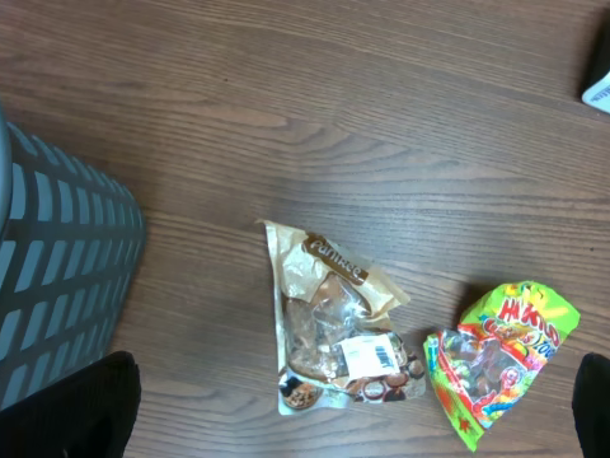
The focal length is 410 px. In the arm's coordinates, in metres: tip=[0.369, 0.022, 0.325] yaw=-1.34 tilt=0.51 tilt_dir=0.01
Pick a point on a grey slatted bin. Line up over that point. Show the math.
Grey slatted bin: at (46, 234)
Spot straight below the gripper: (312, 277)
Error right in the picture ≈ -0.146 m
Error up in the picture ≈ 0.035 m
Picture right, in the arm's axes = (cos(yaw), sin(yaw)) = (cos(-1.34), sin(-1.34)) = (0.229, -0.973)
Picture up, in the arm's axes = (-sin(yaw), cos(yaw)) = (0.973, 0.229)
Move = error right · picture right + error up · picture up = -0.146 · (0.229, -0.973) + 0.035 · (0.973, 0.229) = (0.001, 0.150) m
Goal = tip + move = (0.369, 0.022) + (0.001, 0.150) = (0.370, 0.172) m
Length of the move = √(0.001² + 0.150²) = 0.150 m
Already lined up (within 0.02 m)? 0.150 ≥ 0.02, so no
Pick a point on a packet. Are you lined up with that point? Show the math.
Packet: at (486, 358)
Spot straight below the gripper: (312, 277)
Error right in the picture ≈ 0.169 m
Error up in the picture ≈ -0.077 m
Picture right, in the arm's axes = (cos(yaw), sin(yaw)) = (cos(-1.34), sin(-1.34)) = (0.229, -0.973)
Picture up, in the arm's axes = (-sin(yaw), cos(yaw)) = (0.973, 0.229)
Move = error right · picture right + error up · picture up = 0.169 · (0.229, -0.973) + (-0.077) · (0.973, 0.229) = (-0.036, -0.182) m
Goal = tip + move = (0.369, 0.022) + (-0.036, -0.182) = (0.333, -0.160) m
Length of the move = √((-0.036)² + (-0.182)²) = 0.186 m
Lined up (within 0.02 m)? 0.186 ≥ 0.02, so no
